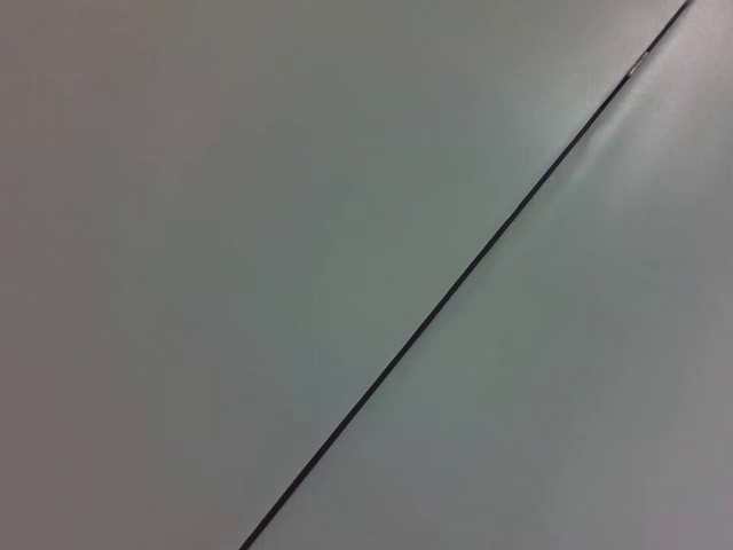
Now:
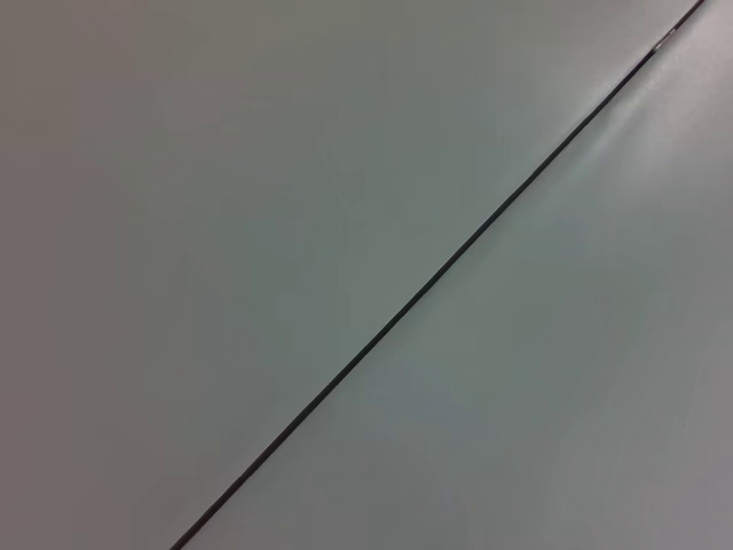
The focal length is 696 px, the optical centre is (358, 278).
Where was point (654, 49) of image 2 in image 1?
[628, 74]
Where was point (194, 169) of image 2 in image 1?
[189, 231]
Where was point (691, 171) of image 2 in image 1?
[670, 192]
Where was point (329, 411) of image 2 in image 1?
[334, 460]
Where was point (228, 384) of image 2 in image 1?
[235, 441]
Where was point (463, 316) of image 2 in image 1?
[458, 355]
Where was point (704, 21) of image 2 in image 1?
[675, 42]
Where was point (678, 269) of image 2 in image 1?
[664, 291]
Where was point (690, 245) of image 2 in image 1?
[674, 266]
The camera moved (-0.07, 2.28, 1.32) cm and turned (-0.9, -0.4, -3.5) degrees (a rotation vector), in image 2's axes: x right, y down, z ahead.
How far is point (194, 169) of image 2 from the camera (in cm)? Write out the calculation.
In image 1: (189, 231)
Lens distortion: small
Without the rotation = (189, 231) rotated by (0.9, 0.4, 3.5) degrees = (197, 210)
Parallax in y = 210 − 169 = 41 px
Pixels from centre = 210 − 278 = -68 px
Depth = (focal length × move down − pixels from centre × move ahead) ÷ parallax = (696 × 2.28 − (-68) × 1.32) ÷ 41 = (1586.88 − (-89.76)) ÷ 41 = 1676.64 ÷ 41 = 40.9 cm
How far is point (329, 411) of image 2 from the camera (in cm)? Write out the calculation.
In image 1: (334, 460)
Lens distortion: small
Without the rotation = (334, 460) rotated by (0.9, 0.4, 3.5) degrees = (328, 447)
Parallax in y = 447 − 411 = 36 px
Pixels from centre = 447 − 278 = 169 px
Depth = (focal length × move down − pixels from centre × move ahead) ÷ parallax = (696 × 2.28 − 169 × 1.32) ÷ 36 = (1586.88 − 223.08) ÷ 36 = 1363.8 ÷ 36 = 37.9 cm
